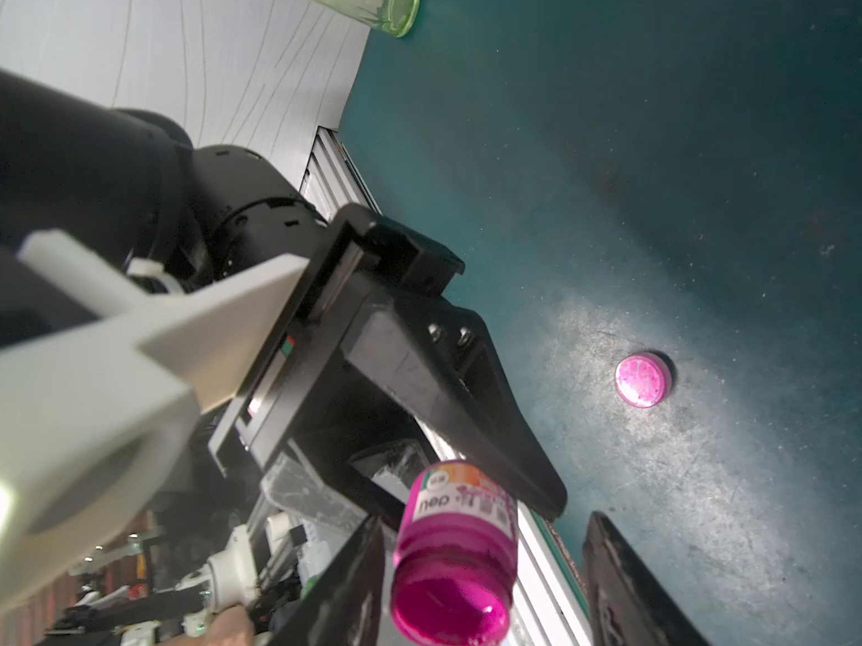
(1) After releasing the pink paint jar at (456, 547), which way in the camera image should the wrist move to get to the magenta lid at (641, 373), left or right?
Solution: Right.
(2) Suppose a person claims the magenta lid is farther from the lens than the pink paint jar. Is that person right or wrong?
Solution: Right.
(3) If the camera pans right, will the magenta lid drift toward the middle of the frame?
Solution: Yes.
